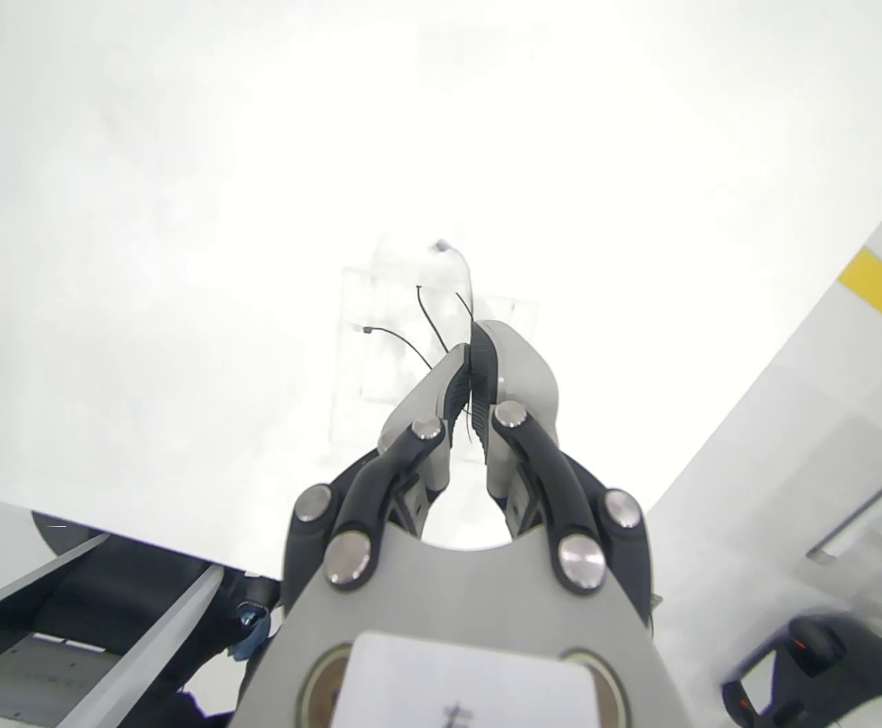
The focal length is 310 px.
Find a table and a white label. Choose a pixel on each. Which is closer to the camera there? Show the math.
Table: pixel (207, 205), depth ≈ 16.3 cm
White label: pixel (468, 679), depth ≈ 4.3 cm
Comparison: 4.3 < 16.3
Closer to the camera: white label
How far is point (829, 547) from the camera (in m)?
1.159
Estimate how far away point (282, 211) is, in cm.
16.6
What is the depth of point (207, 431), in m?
0.203
